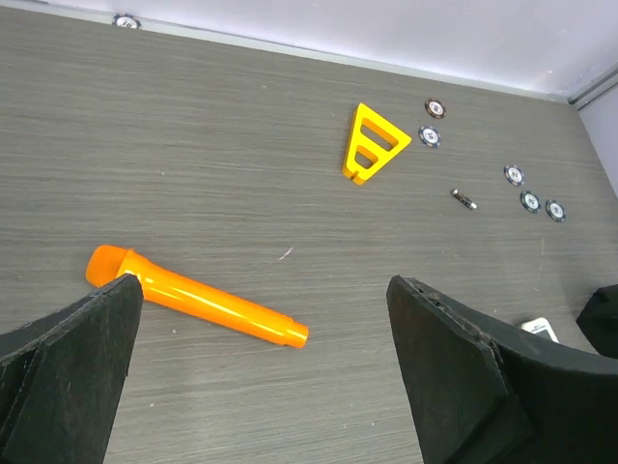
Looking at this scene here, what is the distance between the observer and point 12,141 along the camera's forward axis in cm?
43.6

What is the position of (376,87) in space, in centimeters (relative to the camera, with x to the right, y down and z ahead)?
(10.8, -23.6, 69.0)

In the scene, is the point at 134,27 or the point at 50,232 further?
the point at 134,27

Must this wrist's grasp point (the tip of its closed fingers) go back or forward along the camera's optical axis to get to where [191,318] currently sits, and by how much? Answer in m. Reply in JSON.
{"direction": "forward", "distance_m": 0.286}

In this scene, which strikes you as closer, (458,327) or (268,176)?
(458,327)

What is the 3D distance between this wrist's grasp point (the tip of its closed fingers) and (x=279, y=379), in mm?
329

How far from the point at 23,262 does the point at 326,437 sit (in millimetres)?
359

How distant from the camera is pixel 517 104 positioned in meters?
0.821

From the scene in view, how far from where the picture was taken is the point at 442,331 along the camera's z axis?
0.348ft

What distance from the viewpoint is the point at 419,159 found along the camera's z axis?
0.661m

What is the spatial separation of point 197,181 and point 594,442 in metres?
0.483

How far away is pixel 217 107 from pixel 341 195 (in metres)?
0.206

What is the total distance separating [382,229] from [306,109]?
20.8cm

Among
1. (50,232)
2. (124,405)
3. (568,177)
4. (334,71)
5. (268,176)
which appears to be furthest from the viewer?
(568,177)

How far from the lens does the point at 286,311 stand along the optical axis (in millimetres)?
479

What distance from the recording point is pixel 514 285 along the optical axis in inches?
24.74

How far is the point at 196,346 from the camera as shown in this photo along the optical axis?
42.5 centimetres

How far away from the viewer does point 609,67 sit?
84.6 cm

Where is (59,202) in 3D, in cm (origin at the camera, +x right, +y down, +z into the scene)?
(-27.0, -3.2, 43.0)

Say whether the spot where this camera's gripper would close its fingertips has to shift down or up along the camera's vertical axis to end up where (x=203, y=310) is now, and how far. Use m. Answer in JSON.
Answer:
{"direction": "down", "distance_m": 0.061}

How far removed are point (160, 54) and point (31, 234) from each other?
30.1 centimetres

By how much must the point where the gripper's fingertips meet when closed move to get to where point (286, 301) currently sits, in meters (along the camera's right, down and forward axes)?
(-0.013, 0.061, 0.335)

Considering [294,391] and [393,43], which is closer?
[294,391]

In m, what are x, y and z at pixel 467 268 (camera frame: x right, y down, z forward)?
(0.224, 0.051, 0.608)

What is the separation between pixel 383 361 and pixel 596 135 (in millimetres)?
717

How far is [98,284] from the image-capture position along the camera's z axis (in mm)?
386

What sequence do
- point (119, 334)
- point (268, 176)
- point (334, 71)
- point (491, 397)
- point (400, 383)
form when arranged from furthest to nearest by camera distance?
point (334, 71), point (268, 176), point (400, 383), point (119, 334), point (491, 397)
